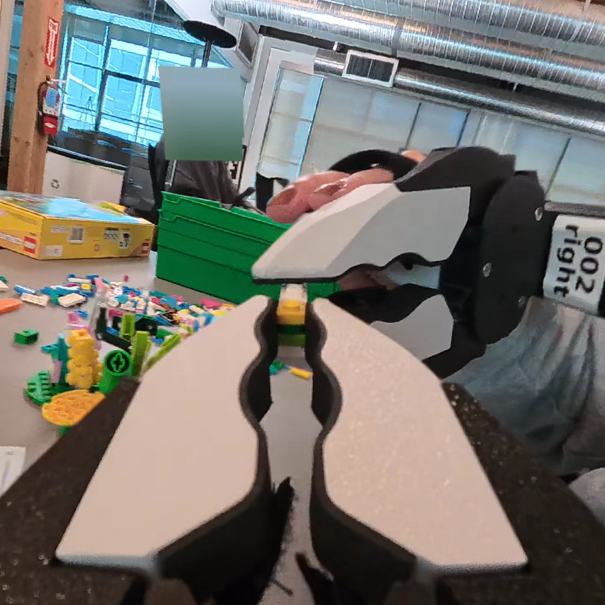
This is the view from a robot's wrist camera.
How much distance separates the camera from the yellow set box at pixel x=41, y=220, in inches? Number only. 24.6
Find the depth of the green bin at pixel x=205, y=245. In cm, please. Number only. 69.9
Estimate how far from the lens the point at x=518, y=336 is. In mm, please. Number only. 311
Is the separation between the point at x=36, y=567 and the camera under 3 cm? No.
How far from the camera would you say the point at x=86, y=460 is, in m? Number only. 0.074
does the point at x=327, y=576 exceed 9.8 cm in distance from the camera Yes.
